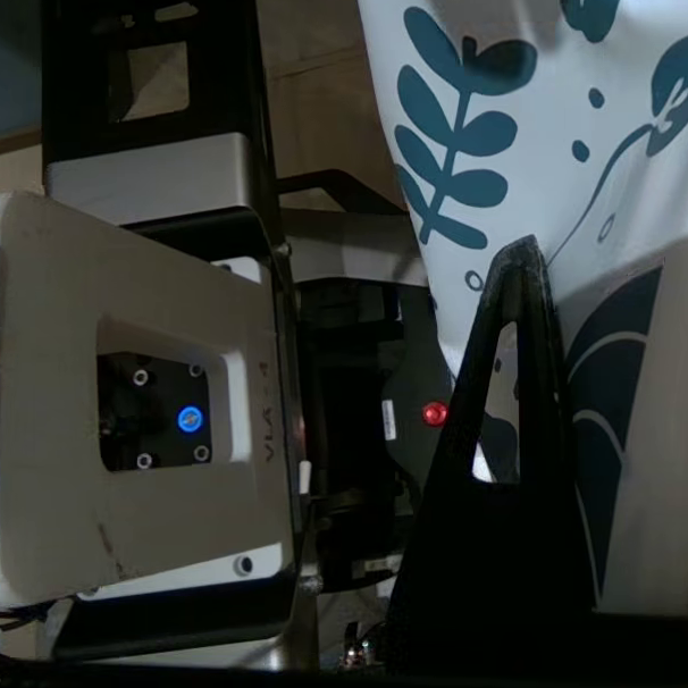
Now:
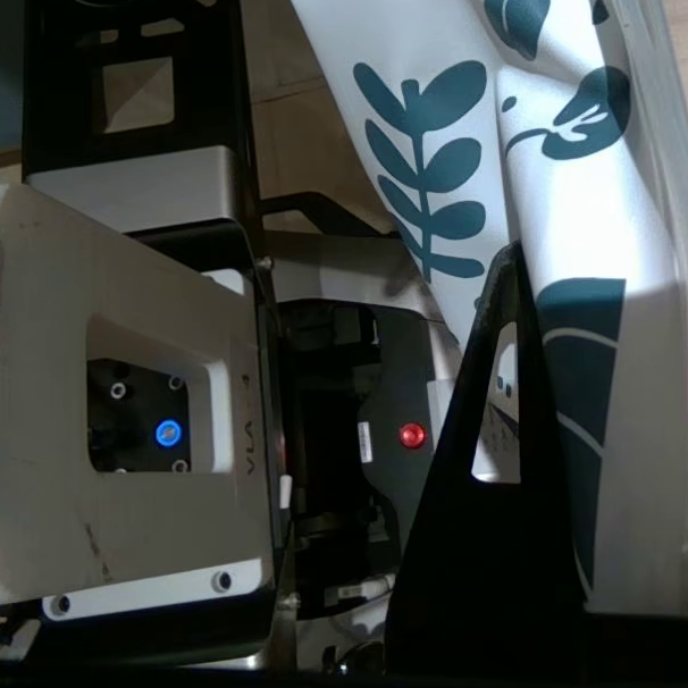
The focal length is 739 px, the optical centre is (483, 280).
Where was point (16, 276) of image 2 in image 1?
[22, 285]
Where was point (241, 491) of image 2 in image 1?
[259, 478]
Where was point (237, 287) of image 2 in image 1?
[254, 275]
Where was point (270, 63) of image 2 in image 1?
[292, 36]
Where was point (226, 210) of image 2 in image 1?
[242, 198]
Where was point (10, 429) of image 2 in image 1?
[19, 438]
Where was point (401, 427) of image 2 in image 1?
[424, 405]
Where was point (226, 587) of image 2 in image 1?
[248, 571]
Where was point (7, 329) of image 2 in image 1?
[13, 339]
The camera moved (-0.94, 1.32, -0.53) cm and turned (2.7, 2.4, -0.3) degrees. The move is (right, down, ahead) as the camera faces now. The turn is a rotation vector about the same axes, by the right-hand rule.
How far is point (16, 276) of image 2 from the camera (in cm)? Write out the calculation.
Same point in image 1: (22, 285)
Lens distortion: small
With the camera's turn undone = (22, 285) rotated by (-2.7, -2.4, 0.3) degrees = (-23, 318)
Shift in y = 318 - 276 = 42 px
Pixels from centre = 318 - 280 = 38 px
Depth = (focal length · move down - pixels from centre · move ahead) / shift = (739 · 1.32 - 38 · (-0.53)) / 42 = (975.48 - (-20.14)) / 42 = 995.62 / 42 = 23.7 cm
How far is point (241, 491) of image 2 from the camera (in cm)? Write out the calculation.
Same point in image 1: (259, 478)
Lens distortion: small
With the camera's turn undone = (259, 478) rotated by (-2.7, -2.4, 0.3) degrees = (220, 518)
Shift in y = 518 - 491 = 27 px
Pixels from centre = 518 - 280 = 238 px
Depth = (focal length · move down - pixels from centre · move ahead) / shift = (739 · 1.32 - 238 · (-0.53)) / 27 = (975.48 - (-126.14)) / 27 = 1101.62 / 27 = 40.8 cm
